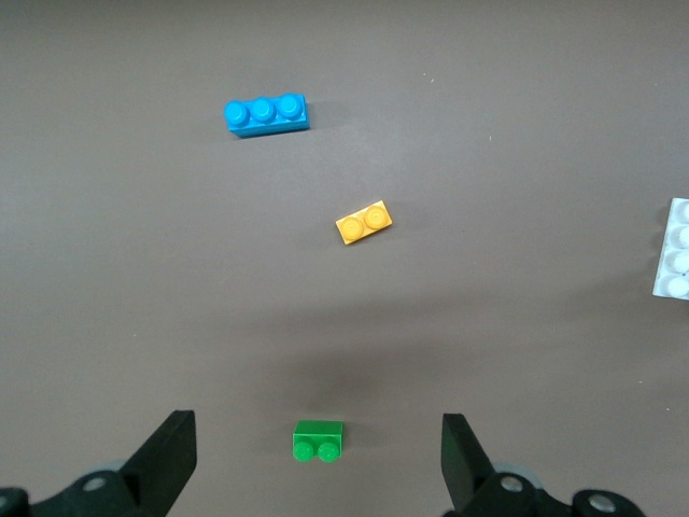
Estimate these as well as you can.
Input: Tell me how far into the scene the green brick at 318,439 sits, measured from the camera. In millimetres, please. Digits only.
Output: 528
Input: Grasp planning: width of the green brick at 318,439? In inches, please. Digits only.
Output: 2.5
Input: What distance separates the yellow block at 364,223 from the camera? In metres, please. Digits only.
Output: 0.502
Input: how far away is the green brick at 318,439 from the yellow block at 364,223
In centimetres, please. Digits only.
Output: 27.9
